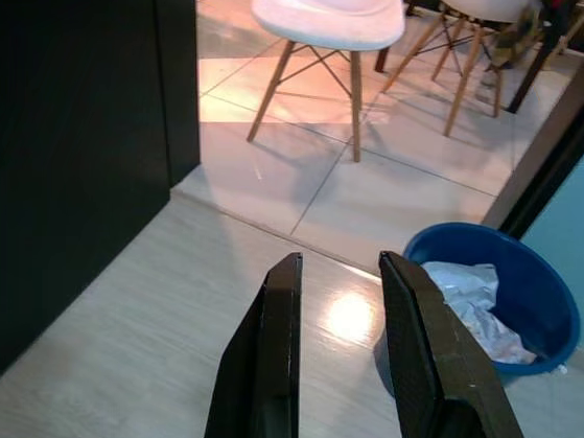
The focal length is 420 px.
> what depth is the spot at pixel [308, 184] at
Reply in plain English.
Measured from the camera, the spot at pixel [308, 184] is 122.4 cm away.
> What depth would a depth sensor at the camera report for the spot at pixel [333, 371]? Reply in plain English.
The spot at pixel [333, 371] has a depth from the camera of 82.5 cm.
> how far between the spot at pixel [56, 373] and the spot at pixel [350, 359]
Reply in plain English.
The direct distance between the spot at pixel [56, 373] and the spot at pixel [350, 359] works out to 54.6 cm.
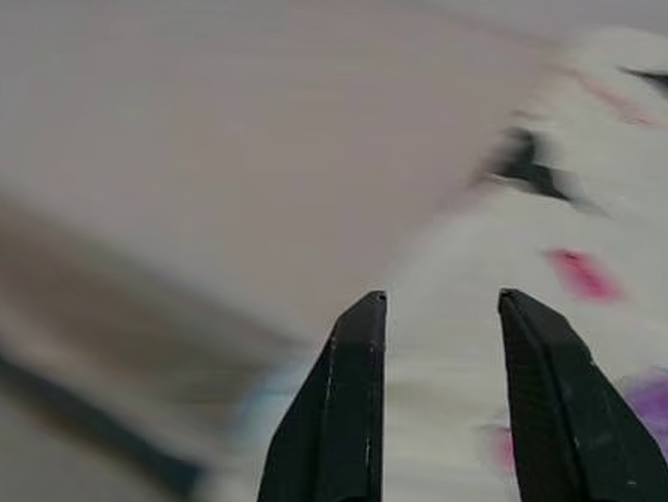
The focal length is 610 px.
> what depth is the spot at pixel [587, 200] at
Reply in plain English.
Measured from the camera, the spot at pixel [587, 200] is 62.0 cm away.
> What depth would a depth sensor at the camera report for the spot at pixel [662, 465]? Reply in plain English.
The spot at pixel [662, 465] has a depth from the camera of 7.0 cm.
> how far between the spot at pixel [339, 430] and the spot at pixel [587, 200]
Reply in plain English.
The direct distance between the spot at pixel [339, 430] and the spot at pixel [587, 200] works out to 61.2 cm.
